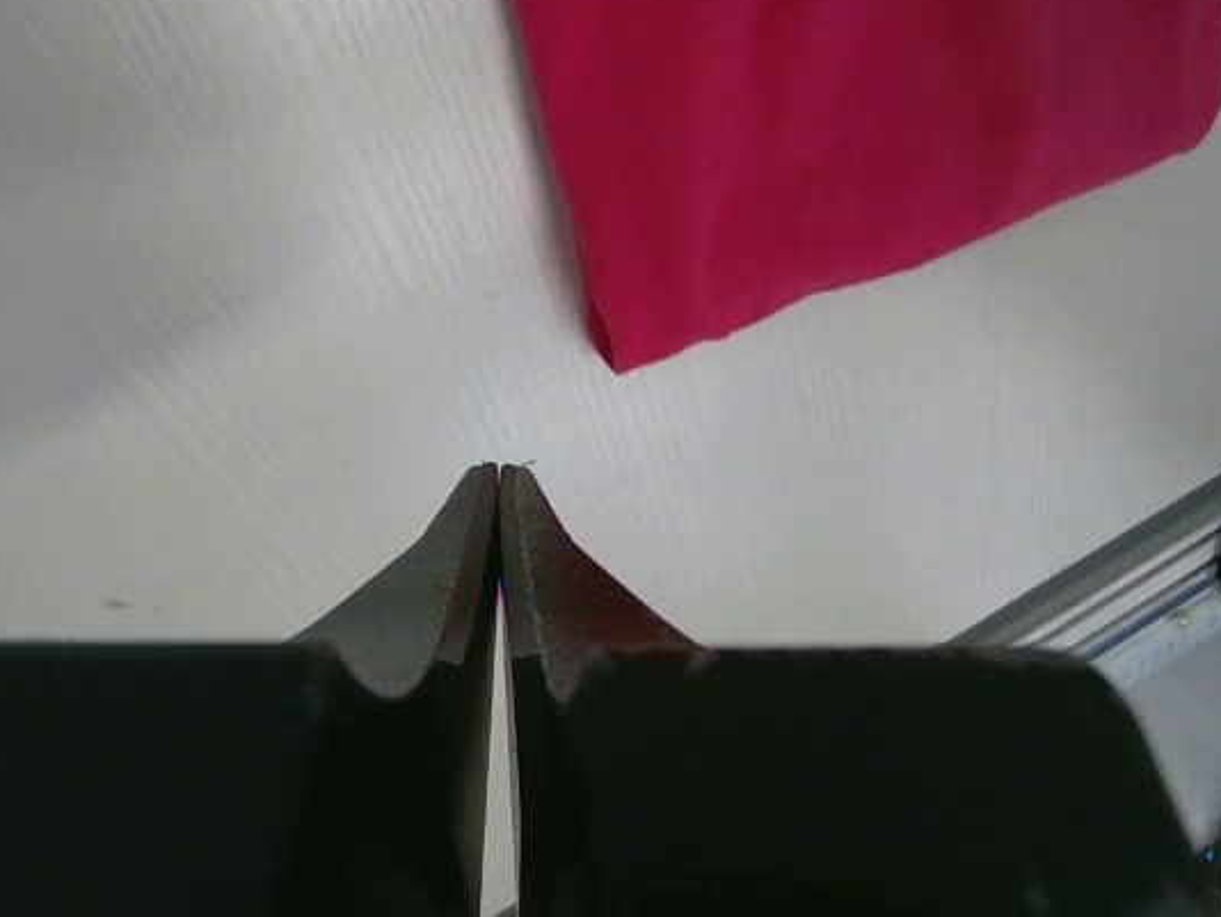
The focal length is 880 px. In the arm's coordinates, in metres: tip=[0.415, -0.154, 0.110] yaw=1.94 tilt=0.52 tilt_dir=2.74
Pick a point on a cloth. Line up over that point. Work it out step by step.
Cloth: at (828, 49)
Spot straight below the gripper: (354, 308)
Error right in the image: about 0.118 m
Error up in the image: about 0.059 m
Image right, in the arm's axes = (cos(yaw), sin(yaw)) = (cos(1.94), sin(1.94)) = (-0.361, 0.933)
Image up, in the arm's axes = (-sin(yaw), cos(yaw)) = (-0.933, -0.361)
Move = error right * image right + error up * image up = 0.118 * (-0.361, 0.933) + 0.059 * (-0.933, -0.361) = (-0.098, 0.089) m
Target = tip + move = (0.415, -0.154) + (-0.098, 0.089) = (0.317, -0.065) m
Length of the move = sqrt((-0.098)^2 + 0.089^2) = 0.132 m
Lined up to begin with (within 0.02 m)? 0.132 >= 0.02, so no
